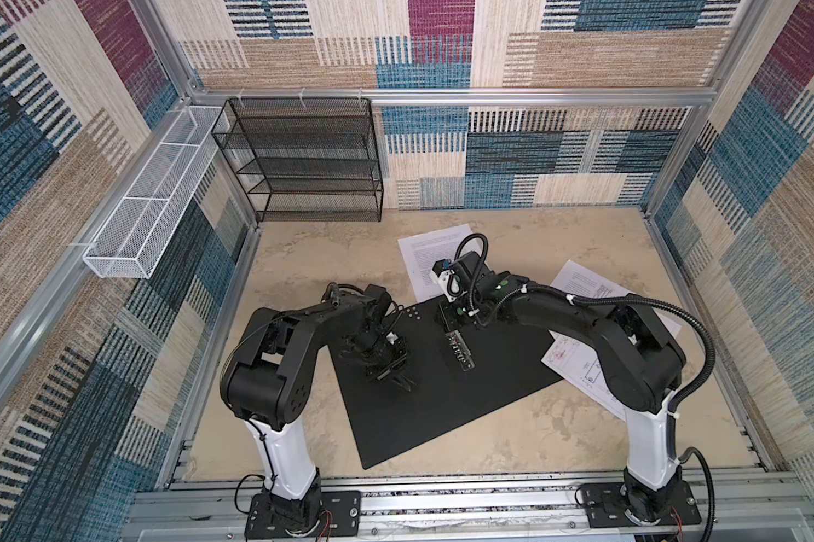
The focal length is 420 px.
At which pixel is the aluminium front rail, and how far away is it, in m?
(392, 511), 0.761 m
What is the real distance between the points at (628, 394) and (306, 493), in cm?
50.1
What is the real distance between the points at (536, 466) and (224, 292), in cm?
87.9
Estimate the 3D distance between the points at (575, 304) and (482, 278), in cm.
20.6
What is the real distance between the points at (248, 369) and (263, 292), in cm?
60.2
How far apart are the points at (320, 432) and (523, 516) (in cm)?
42.0
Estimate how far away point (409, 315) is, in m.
1.010
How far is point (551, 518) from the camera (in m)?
0.746
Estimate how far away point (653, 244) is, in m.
1.159
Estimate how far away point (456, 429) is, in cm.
84.7
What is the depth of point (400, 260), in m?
1.128
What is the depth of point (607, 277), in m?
1.081
